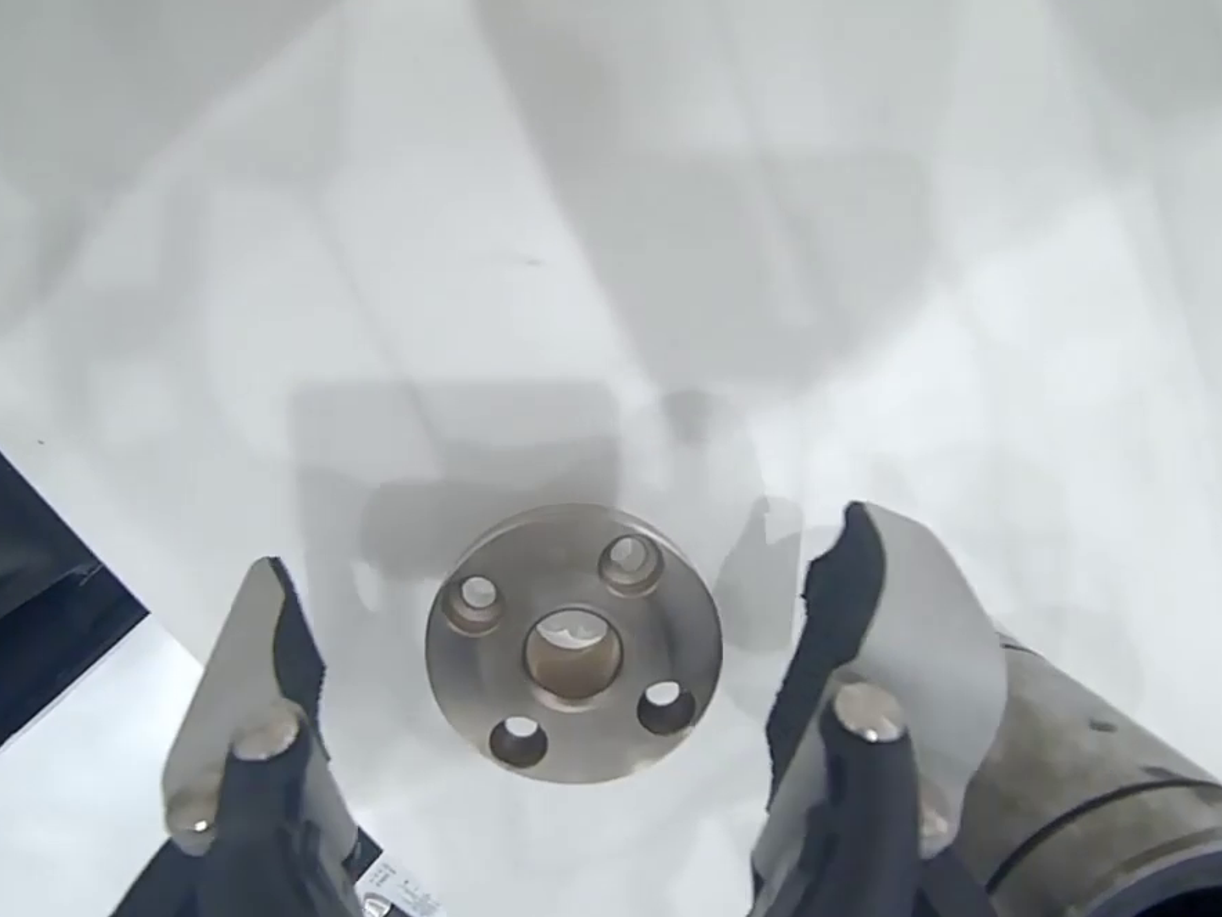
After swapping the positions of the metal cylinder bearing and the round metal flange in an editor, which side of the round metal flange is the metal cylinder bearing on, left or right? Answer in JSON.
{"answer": "left"}
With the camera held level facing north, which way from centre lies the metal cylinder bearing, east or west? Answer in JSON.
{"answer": "east"}
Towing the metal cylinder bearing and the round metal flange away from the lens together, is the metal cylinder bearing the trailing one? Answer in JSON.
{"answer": "yes"}
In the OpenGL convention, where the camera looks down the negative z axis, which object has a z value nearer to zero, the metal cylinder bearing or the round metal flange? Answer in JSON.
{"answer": "the metal cylinder bearing"}
